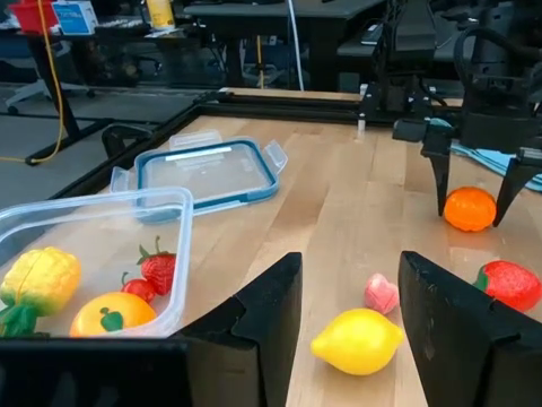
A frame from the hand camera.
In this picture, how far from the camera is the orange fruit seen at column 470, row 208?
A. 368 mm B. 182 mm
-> A. 368 mm
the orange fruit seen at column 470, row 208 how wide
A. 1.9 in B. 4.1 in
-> A. 1.9 in
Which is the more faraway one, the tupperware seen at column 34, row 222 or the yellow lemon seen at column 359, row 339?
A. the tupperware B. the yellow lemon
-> A. the tupperware
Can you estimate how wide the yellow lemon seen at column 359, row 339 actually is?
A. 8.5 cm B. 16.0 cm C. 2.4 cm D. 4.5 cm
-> D. 4.5 cm
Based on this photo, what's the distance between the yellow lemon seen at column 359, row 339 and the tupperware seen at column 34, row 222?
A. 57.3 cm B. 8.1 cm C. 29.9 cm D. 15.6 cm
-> C. 29.9 cm
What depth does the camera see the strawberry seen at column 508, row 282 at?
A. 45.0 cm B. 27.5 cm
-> B. 27.5 cm
